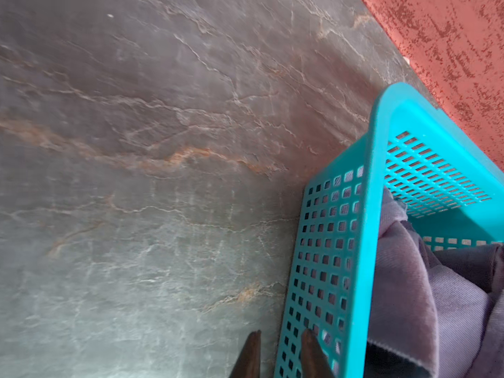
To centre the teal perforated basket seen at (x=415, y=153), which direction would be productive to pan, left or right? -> right
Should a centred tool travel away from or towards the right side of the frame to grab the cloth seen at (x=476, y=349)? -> towards
